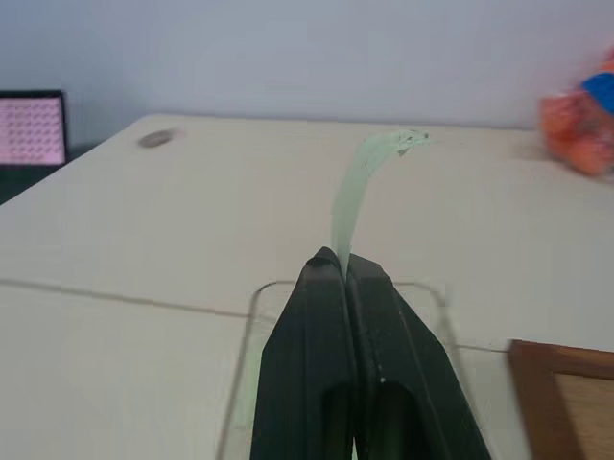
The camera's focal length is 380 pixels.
1. Estimate the camera's range to pixel (325, 303).
~70 mm
2. How much distance separates the camera from pixel (267, 372)?
~62 mm
3. i need the depth for pixel (35, 142)
~622 mm
4. How far back from pixel (279, 338) is pixel (228, 310) along the optical axis?
~218 mm
5. Which object has the greater depth, pixel (62, 297) or pixel (320, 352)?
pixel (62, 297)
6. Checking: how far is pixel (228, 310) from pixel (279, 338)?
~228 mm
7. What's the distance between pixel (267, 372) and pixel (320, 352)?
~9 mm
